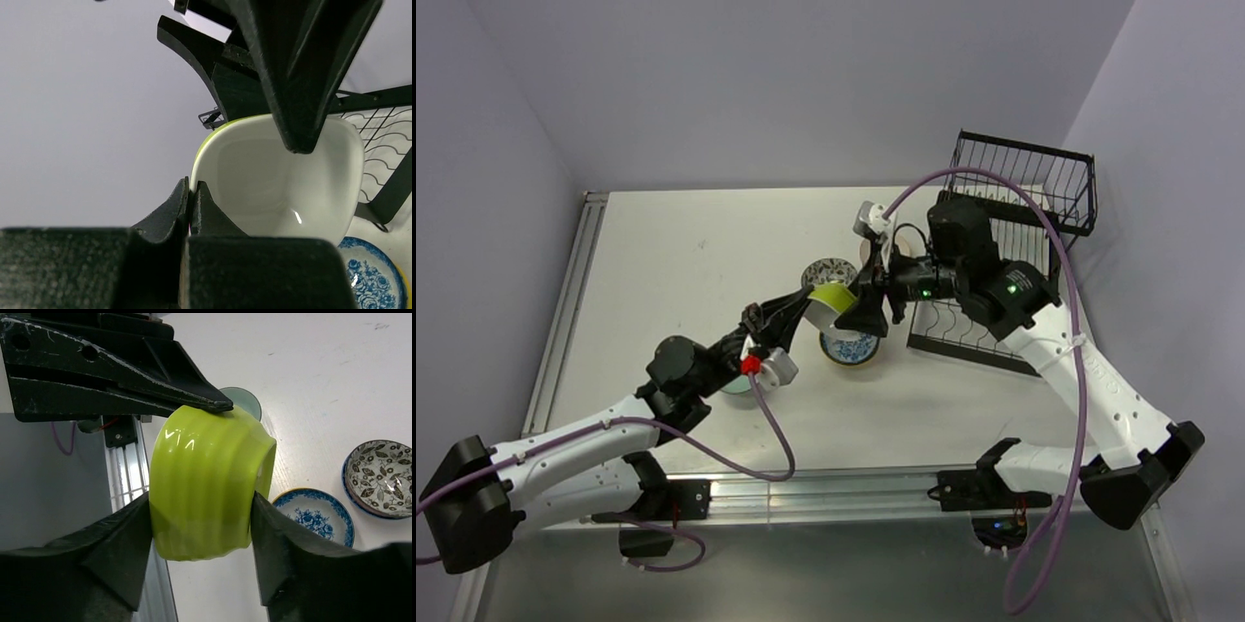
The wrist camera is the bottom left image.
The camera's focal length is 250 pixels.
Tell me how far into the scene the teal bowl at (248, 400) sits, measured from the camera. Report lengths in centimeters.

~45.5 centimeters.

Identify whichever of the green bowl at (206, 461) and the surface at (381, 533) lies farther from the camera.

The surface at (381, 533).

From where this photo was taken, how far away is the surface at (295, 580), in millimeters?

~65 millimeters.

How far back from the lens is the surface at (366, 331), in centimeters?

~49.8 centimeters.

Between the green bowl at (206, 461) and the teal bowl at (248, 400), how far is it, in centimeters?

~36.3 centimeters.

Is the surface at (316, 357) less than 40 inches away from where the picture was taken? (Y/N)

Y.

